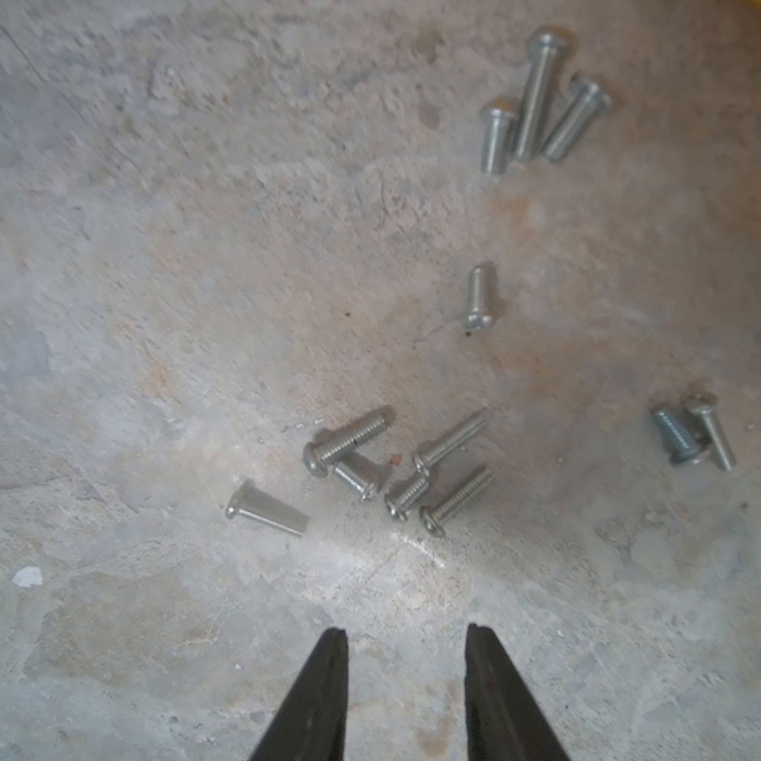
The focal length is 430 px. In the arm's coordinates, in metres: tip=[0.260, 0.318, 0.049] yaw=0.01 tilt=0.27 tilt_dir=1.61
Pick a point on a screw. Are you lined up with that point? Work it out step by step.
Screw: at (477, 482)
Spot straight below the gripper: (410, 557)
Error right in the image ≈ 0.019 m
Error up in the image ≈ 0.025 m
Image right, in the arm's axes = (cos(yaw), sin(yaw)) = (cos(0.01), sin(0.01)) = (1.000, 0.010)
Image up, in the arm's axes = (-sin(yaw), cos(yaw)) = (-0.010, 1.000)
Move = error right × image right + error up × image up = 0.019 × (1.000, 0.010) + 0.025 × (-0.010, 1.000) = (0.019, 0.025) m
Target = tip + move = (0.260, 0.318) + (0.019, 0.025) = (0.279, 0.343) m
Distance to move = √(0.019² + 0.025²) = 0.031 m
Lined up (within 0.02 m)? 0.031 ≥ 0.02, so no
